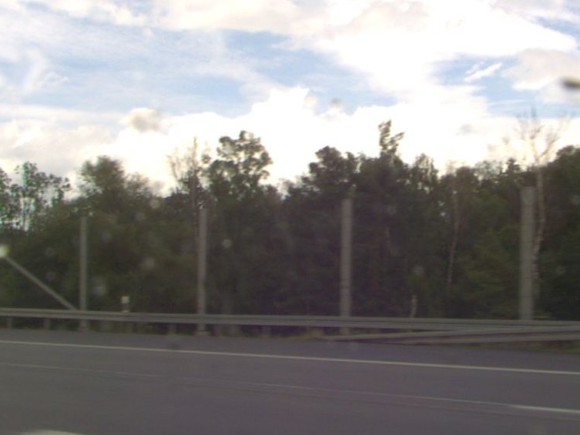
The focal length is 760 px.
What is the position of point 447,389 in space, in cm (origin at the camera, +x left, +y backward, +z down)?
(-212, -996, 223)

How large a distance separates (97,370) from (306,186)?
45629 mm

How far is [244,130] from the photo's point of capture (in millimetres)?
67068

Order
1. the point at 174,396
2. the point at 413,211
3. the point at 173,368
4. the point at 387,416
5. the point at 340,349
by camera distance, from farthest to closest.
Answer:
the point at 413,211 > the point at 340,349 > the point at 173,368 > the point at 174,396 > the point at 387,416

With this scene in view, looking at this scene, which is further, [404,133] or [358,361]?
[404,133]

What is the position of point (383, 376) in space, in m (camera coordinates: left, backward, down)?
(-1.49, -11.70, 2.40)

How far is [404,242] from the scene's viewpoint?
2335 inches

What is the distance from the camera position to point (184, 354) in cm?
1558

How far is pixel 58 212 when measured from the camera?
186 ft

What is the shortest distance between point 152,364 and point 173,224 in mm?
48514

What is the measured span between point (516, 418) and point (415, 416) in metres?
1.07

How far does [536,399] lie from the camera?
9221 mm

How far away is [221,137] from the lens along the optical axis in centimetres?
6735

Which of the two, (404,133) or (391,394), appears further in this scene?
(404,133)

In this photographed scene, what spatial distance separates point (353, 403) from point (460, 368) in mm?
4501

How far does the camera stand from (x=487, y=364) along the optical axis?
1359 cm

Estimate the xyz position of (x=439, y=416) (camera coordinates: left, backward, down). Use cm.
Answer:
(-163, -804, 209)

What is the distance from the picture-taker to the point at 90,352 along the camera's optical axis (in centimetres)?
1610

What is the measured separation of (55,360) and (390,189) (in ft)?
147

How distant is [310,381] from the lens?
36.4 feet

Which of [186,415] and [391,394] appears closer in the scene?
[186,415]

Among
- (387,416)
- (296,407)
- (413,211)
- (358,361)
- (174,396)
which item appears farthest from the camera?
(413,211)

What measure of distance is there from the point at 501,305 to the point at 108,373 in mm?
37469
